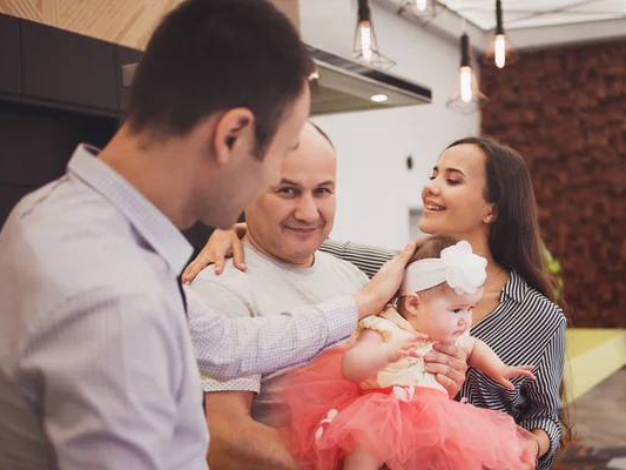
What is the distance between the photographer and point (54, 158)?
368 cm

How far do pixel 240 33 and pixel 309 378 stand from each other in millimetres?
926

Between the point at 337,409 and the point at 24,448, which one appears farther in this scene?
the point at 337,409

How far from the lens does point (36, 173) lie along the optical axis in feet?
11.7

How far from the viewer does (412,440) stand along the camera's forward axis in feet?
4.69

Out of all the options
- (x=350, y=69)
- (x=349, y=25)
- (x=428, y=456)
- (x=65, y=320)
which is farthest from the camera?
(x=349, y=25)

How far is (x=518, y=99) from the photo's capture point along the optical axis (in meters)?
8.20

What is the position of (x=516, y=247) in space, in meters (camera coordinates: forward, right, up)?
(2.13, 0.61, -0.04)

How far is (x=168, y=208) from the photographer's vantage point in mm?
923

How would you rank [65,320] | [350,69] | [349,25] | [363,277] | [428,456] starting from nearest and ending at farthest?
[65,320] < [428,456] < [363,277] < [350,69] < [349,25]

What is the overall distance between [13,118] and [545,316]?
2660 mm

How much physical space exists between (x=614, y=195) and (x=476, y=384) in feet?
21.6

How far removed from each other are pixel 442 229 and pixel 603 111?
6.45 metres

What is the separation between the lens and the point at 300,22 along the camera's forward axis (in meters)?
4.30

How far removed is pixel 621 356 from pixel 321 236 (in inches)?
190

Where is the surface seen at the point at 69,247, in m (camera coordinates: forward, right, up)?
(0.80, -0.27, -0.01)

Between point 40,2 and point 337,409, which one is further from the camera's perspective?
point 40,2

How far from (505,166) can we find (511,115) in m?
6.44

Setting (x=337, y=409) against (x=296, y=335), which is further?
(x=337, y=409)

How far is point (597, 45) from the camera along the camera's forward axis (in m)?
7.83

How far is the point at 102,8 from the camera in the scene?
3.76 m

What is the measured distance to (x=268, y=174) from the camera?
96cm

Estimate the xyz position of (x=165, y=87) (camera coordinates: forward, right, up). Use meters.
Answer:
(0.89, -0.18, 0.18)
